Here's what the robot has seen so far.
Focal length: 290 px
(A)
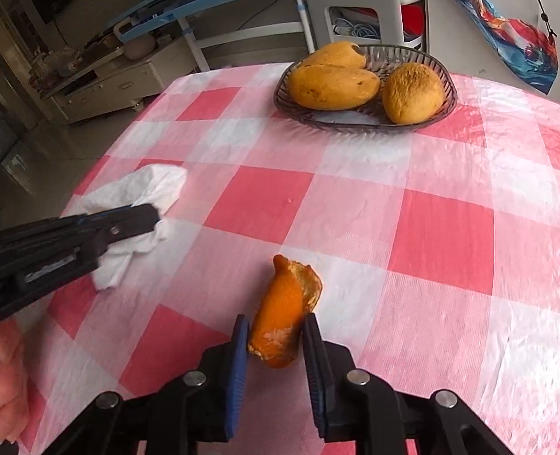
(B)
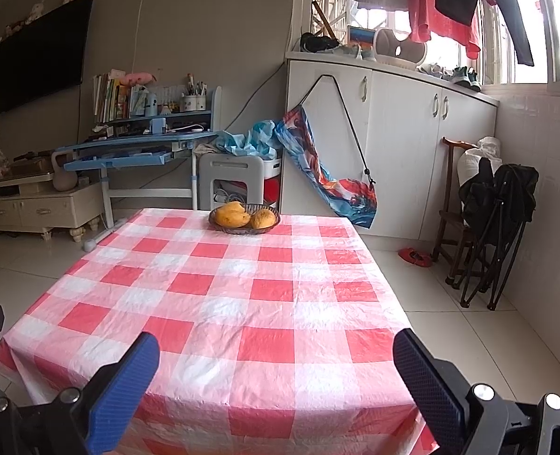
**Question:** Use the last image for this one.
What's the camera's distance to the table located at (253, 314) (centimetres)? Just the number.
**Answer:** 32.3

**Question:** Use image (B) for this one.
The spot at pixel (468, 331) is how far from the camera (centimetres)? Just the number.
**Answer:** 92.0

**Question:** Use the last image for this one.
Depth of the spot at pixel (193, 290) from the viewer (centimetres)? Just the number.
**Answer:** 36.3

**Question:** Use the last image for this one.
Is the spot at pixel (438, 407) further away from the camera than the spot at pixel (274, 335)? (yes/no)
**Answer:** no

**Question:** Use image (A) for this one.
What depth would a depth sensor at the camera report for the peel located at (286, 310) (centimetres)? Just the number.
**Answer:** 11.6

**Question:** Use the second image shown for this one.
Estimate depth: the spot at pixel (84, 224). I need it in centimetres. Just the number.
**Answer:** 154.9

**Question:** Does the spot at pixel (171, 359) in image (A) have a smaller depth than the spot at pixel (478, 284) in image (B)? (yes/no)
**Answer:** yes

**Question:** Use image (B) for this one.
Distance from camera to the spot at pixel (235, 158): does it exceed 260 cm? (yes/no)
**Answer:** no

